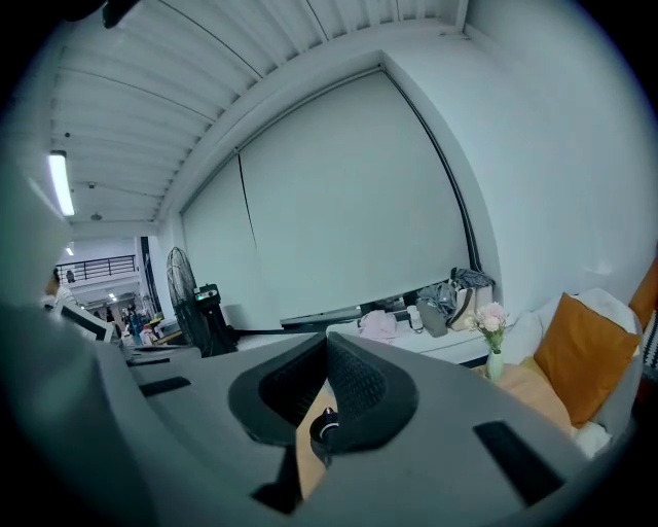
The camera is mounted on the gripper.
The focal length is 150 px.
> Give me the range from the camera to point (x=465, y=274). Answer in centimetres.
Roughly 78.8 centimetres.
> point (x=442, y=255) or point (x=203, y=212) nearer to camera
I'd say point (x=442, y=255).
> Can you tell how far point (x=339, y=213) is from the camera in centimetres?
108.2 centimetres, roughly.
> I want to know how far point (x=459, y=339) is from the camera. Answer in centimetres.
Point (x=459, y=339) sits about 70.2 centimetres away.
> Determine whether point (x=336, y=323) is positioned at a distance of less than 200 centimetres from the camera. True or false?
True
